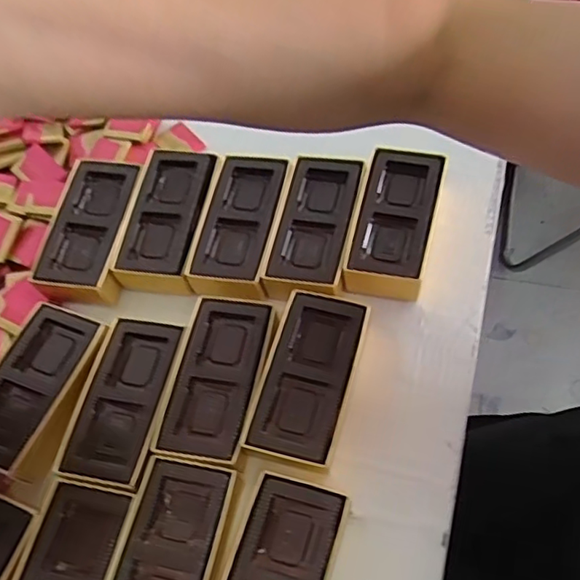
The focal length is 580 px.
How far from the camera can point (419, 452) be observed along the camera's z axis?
1.204 ft

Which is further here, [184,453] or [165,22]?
[184,453]

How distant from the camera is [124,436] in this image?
379 mm

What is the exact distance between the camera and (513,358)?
111.4 centimetres

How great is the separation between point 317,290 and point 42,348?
7.76 inches

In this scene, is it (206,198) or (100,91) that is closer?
(100,91)

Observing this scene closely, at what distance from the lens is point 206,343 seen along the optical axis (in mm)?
407

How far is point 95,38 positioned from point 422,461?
290 mm

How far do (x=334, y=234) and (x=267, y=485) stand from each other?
0.639 feet

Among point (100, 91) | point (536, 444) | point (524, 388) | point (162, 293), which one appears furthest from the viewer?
point (524, 388)

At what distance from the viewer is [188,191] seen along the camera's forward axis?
1.594ft

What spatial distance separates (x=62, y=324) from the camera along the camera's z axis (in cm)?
42.5

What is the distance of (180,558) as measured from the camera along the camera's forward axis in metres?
0.34

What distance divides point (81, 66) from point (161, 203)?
0.845ft

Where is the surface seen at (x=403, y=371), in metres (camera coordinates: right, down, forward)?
(0.080, 0.058, 0.395)

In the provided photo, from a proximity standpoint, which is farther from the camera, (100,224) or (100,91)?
(100,224)

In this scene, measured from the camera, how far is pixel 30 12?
20.5cm

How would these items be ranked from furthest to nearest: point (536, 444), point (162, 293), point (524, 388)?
1. point (524, 388)
2. point (536, 444)
3. point (162, 293)

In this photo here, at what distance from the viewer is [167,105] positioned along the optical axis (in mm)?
243

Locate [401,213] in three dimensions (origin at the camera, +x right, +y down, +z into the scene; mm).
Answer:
(85, -56, 435)

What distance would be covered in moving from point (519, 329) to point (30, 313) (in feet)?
3.20

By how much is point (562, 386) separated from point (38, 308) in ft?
3.11

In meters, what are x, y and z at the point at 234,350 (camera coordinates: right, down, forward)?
(-0.037, 0.044, 0.403)
